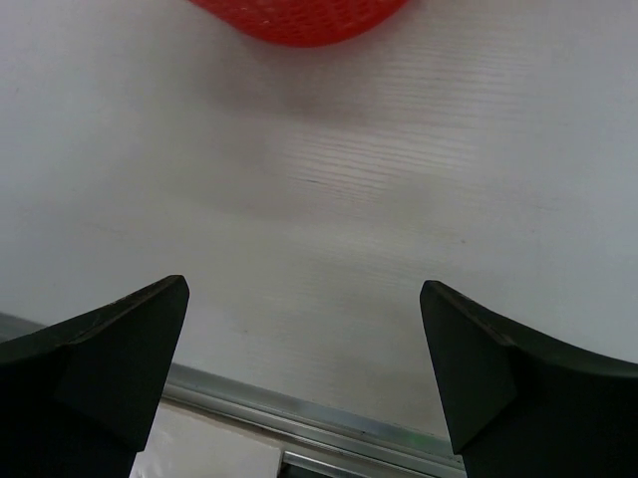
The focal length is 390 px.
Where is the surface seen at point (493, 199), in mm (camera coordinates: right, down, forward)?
(106, -27, 235)

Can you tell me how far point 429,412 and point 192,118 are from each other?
0.849 feet

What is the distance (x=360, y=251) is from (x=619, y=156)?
15.7cm

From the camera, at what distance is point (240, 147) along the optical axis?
10.50 inches

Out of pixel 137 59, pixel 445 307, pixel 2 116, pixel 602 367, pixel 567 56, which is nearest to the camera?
pixel 602 367

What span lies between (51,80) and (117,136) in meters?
0.071

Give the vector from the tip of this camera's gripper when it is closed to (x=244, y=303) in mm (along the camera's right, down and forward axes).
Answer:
(-47, 25, 131)

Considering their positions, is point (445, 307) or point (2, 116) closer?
point (445, 307)

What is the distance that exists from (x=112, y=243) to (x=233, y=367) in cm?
13.4

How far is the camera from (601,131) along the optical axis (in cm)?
21.8

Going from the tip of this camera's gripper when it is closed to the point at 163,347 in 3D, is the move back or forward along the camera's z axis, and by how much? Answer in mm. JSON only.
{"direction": "back", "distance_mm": 21}

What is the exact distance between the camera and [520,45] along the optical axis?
22.2cm

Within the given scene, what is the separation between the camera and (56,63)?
0.953 feet

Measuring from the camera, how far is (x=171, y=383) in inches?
12.08

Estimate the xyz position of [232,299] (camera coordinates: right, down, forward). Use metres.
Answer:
(-0.063, 0.039, 0.282)

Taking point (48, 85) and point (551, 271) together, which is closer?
point (551, 271)

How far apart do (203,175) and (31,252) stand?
0.171 meters

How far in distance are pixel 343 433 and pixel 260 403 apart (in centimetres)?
6.6

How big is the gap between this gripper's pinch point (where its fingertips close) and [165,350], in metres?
0.052

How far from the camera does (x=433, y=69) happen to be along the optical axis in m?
0.233

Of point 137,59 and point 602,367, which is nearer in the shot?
point 602,367

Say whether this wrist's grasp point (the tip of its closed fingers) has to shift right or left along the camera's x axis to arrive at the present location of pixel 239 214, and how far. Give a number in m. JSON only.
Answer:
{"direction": "left", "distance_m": 0.049}

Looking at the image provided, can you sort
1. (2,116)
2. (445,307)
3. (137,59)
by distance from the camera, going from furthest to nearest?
(2,116) > (137,59) > (445,307)

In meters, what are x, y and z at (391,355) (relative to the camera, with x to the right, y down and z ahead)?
(0.048, 0.074, 0.261)

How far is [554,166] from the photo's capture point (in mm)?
226

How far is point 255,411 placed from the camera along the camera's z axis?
29.7 cm

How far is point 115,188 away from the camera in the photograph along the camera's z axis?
0.293 m
